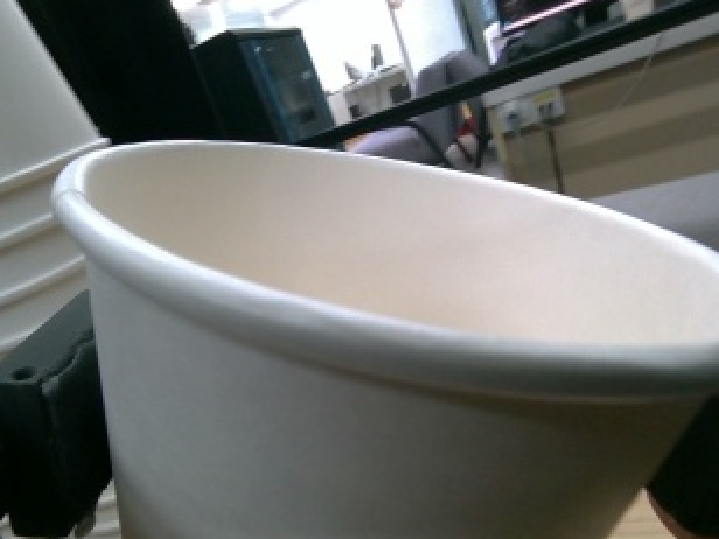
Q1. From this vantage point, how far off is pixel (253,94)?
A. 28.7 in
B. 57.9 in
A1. B

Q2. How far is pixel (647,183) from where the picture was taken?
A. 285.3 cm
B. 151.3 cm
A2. B

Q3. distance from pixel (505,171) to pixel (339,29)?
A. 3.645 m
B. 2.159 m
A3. A

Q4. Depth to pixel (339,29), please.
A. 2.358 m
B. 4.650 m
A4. B

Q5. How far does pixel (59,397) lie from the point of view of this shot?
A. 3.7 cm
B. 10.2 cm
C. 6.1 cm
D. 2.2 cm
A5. C

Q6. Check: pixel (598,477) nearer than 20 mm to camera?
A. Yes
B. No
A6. B

